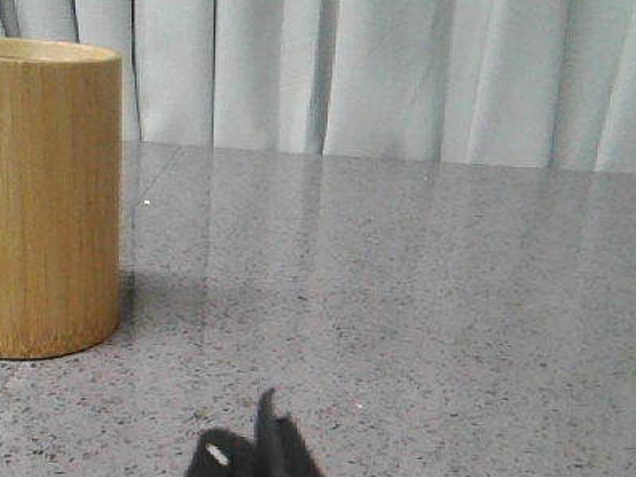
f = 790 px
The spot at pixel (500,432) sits 32 cm from the camera.
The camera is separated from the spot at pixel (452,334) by 41 cm.
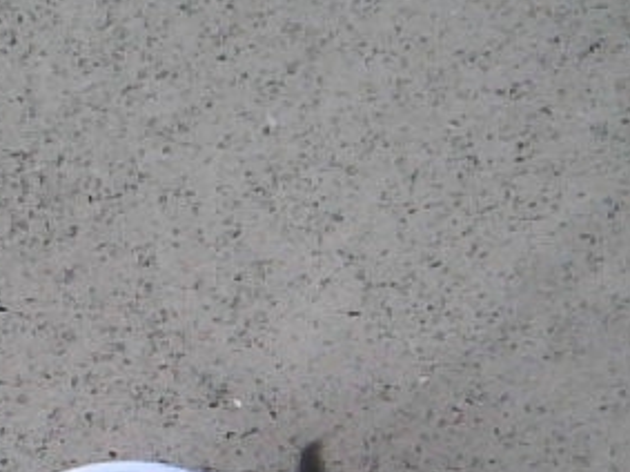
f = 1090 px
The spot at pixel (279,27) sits 39 cm from the camera.
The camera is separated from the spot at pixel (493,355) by 35 cm.
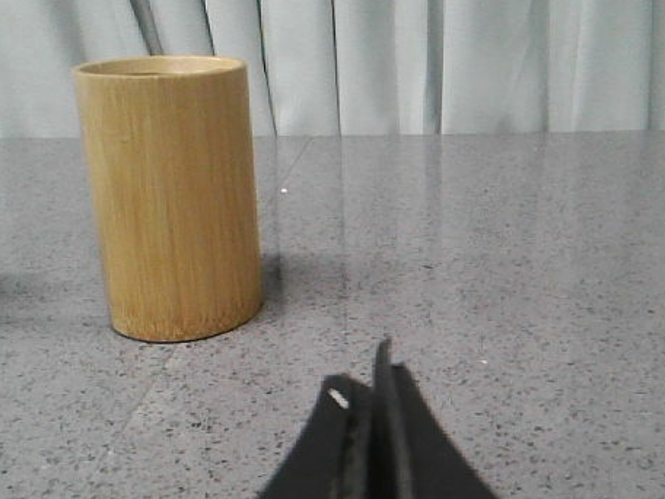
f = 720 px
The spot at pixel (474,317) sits 37 cm from the camera.
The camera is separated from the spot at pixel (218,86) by 33 cm.
